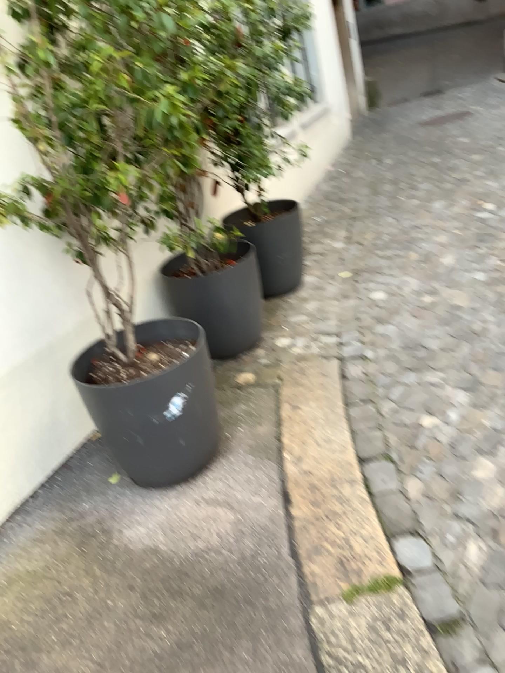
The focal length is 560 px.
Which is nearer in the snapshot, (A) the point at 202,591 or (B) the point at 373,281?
(A) the point at 202,591

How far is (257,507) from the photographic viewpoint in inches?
81.1

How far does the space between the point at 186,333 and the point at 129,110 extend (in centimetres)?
88

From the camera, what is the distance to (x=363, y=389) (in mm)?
2600

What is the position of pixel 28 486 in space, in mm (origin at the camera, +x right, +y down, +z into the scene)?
(-956, 647, 2395)

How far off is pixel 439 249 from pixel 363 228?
99 centimetres

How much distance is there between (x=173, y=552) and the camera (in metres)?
1.95

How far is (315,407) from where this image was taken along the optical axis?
255 centimetres

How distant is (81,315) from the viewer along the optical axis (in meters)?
2.74

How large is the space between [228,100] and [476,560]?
79.3 inches

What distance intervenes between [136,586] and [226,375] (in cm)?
126

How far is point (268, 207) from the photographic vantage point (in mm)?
3570

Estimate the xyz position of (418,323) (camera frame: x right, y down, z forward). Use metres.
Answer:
(0.88, -0.06, 3.00)

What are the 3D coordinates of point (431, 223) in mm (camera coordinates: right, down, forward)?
(1381, -863, 4367)

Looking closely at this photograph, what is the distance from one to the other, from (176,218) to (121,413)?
1.08 metres

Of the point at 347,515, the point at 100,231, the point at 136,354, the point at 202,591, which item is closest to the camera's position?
the point at 202,591

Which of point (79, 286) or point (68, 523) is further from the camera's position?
point (79, 286)

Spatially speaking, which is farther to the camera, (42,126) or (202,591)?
(42,126)

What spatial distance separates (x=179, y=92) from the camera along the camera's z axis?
6.92 ft

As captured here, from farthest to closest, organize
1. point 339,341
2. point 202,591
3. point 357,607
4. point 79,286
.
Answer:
point 339,341
point 79,286
point 202,591
point 357,607

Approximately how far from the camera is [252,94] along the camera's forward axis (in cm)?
298

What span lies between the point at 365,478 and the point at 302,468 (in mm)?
252

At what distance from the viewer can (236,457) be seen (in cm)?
234
